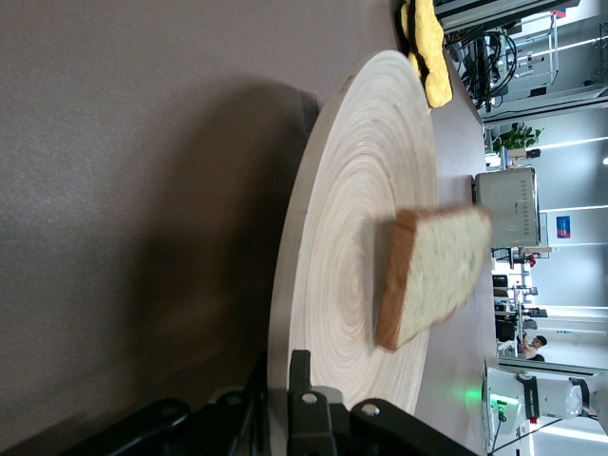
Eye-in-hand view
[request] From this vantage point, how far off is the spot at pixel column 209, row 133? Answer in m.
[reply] 0.171 meters, roughly.
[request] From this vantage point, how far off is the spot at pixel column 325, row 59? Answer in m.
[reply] 0.284 meters, roughly.
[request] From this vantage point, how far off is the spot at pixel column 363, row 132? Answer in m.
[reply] 0.236 meters, roughly.
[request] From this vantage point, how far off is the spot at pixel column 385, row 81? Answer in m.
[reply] 0.230 meters, roughly.
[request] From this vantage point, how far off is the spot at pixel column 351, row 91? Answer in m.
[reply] 0.181 meters, roughly.
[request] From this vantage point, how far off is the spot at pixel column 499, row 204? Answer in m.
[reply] 1.136 meters, roughly.
